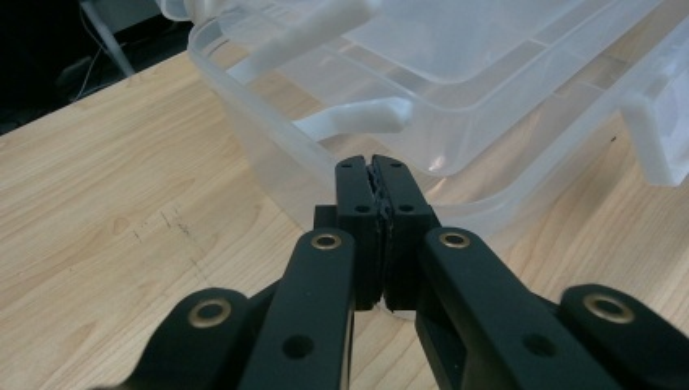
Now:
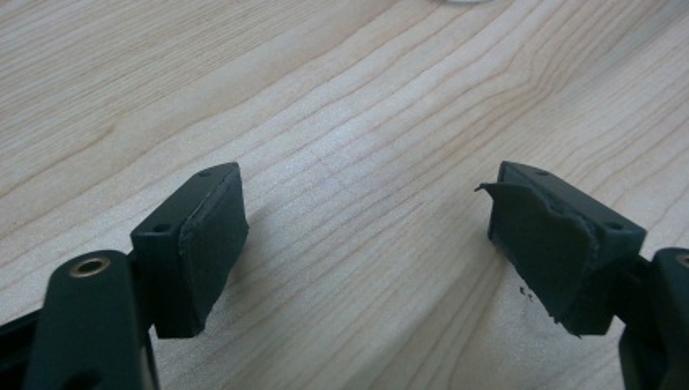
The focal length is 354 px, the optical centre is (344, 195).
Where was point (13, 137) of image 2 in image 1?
out of view
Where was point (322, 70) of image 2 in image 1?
out of view
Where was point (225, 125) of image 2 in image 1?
out of view
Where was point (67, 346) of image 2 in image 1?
on the gripper
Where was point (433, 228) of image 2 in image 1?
out of view
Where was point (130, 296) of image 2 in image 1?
on the gripper
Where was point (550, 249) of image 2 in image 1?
on the gripper
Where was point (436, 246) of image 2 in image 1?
out of view
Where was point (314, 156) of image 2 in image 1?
out of view
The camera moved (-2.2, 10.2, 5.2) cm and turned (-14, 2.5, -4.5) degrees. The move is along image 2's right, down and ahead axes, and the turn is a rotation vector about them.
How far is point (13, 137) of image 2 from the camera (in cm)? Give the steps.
In image 1: out of view, so can't triangulate
Estimated depth ≈ 12.5 cm
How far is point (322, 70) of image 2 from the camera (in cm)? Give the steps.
In image 1: out of view, so can't triangulate
Estimated depth ≈ 13.6 cm
